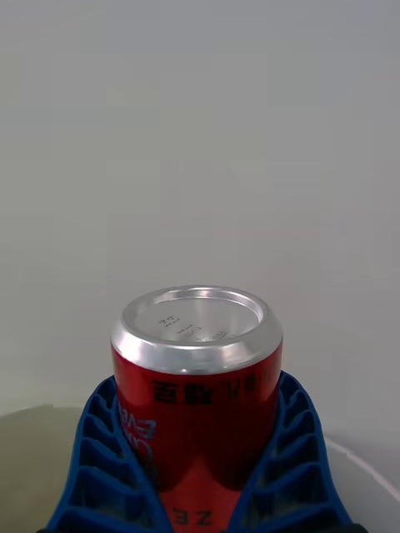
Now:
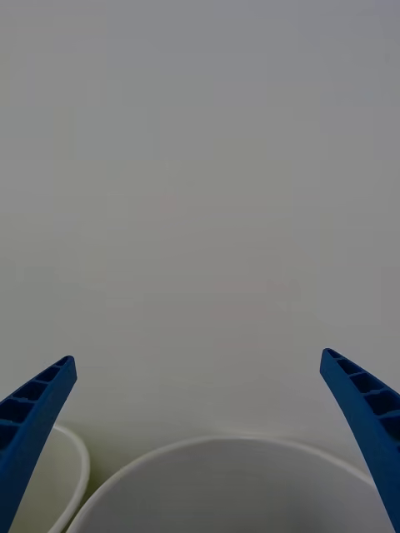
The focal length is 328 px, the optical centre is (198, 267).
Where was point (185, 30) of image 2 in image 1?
out of view
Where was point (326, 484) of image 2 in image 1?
[343, 478]
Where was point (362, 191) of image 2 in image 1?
out of view
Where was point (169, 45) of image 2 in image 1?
out of view
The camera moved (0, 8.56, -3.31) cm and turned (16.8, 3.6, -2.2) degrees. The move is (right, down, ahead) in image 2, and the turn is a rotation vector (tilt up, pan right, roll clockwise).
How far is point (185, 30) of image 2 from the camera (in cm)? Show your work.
Same point in image 1: out of view, so can't triangulate
Depth: about 28.8 cm
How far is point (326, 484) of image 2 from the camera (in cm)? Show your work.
Same point in image 1: (343, 478)
Lens distortion: small
Corrected for the turn = (343, 478) rotated by (-16.8, -3.6, 2.2) degrees = (345, 649)
Disparity in y = 649 - 484 = 165 px
Pixels from centre = 649 - 267 = 382 px
Depth = (focal length * move down - pixels from centre * move ahead) / disparity = (328 * 8.56 - 382 * (-3.31)) / 165 = (2807.68 - (-1264.42)) / 165 = 4072.1 / 165 = 24.7 cm
